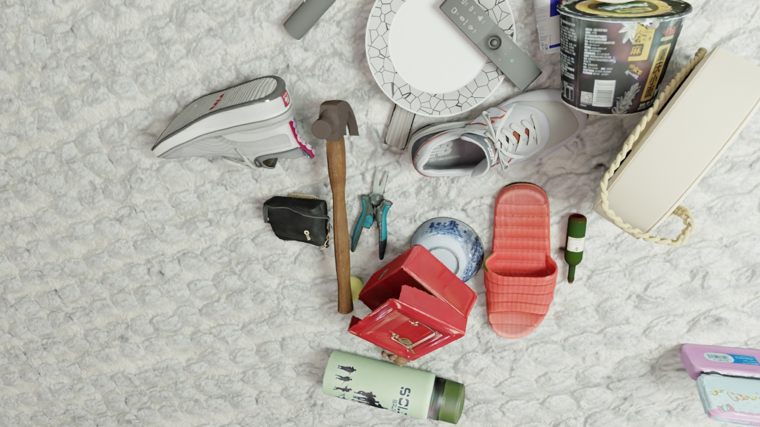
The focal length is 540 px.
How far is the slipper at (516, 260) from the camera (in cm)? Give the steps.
Edge pixels: (520, 182), (520, 337)
Actual size parallel to the image plane ~ 22.3 cm
Size in pixels = 337 - 182 = 155 px
Distance from the camera = focal length * actual size / size in pixels = 540 * 22.3 / 155 = 77.7 cm
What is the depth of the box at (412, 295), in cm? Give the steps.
Edge pixels: (427, 249), (351, 334)
Actual size parallel to the image plane ~ 16.8 cm
Size in pixels = sqrt((427 - 351)**2 + (334 - 249)**2) = 114 px
Distance from the camera = focal length * actual size / size in pixels = 540 * 16.8 / 114 = 79.6 cm
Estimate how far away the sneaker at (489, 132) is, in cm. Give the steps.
Edge pixels: (416, 171), (585, 114)
Actual size parallel to the image plane ~ 22.6 cm
Size in pixels = sqrt((585 - 416)**2 + (171 - 114)**2) = 178 px
Distance from the camera = focal length * actual size / size in pixels = 540 * 22.6 / 178 = 68.6 cm
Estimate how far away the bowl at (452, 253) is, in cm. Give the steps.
Edge pixels: (420, 224), (481, 265)
Actual size parallel to the image plane ~ 10.9 cm
Size in pixels = sqrt((481 - 420)**2 + (265 - 224)**2) = 73 px
Distance from the camera = focal length * actual size / size in pixels = 540 * 10.9 / 73 = 80.6 cm
